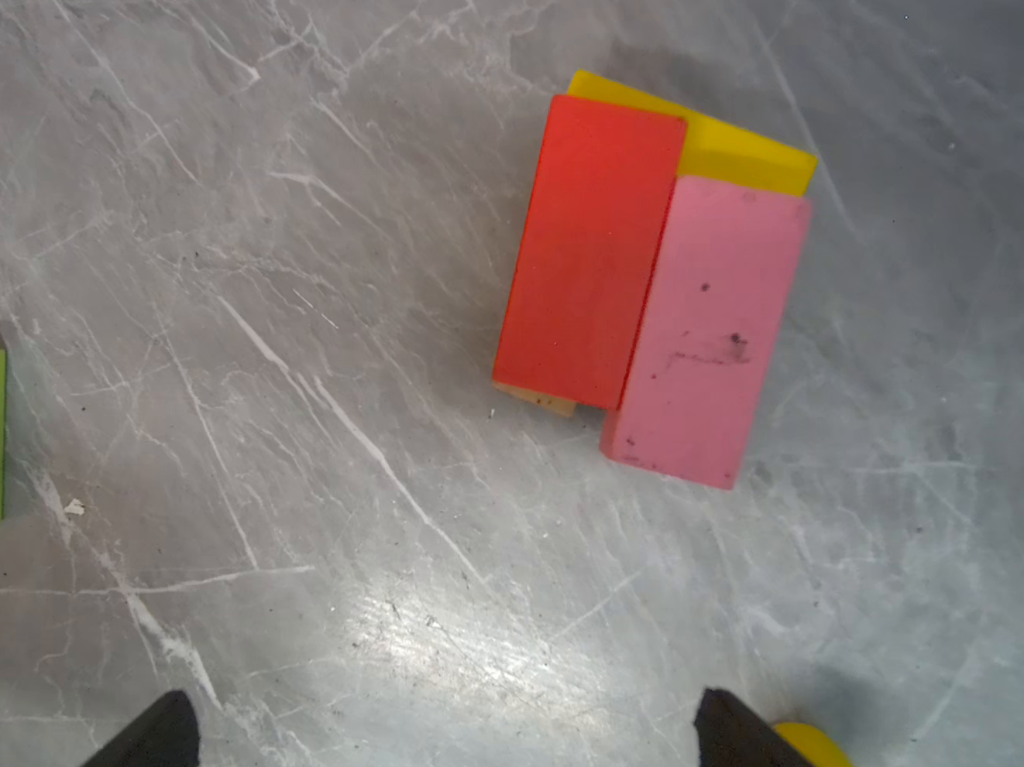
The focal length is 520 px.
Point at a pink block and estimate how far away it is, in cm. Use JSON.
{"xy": [676, 429], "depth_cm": 11.7}
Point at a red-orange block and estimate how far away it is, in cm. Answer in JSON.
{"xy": [609, 152], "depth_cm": 11.3}
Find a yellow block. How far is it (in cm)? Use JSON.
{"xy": [728, 152], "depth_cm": 12.3}
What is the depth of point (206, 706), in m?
0.191
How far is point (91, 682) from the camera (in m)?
0.196
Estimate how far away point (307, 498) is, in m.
0.177
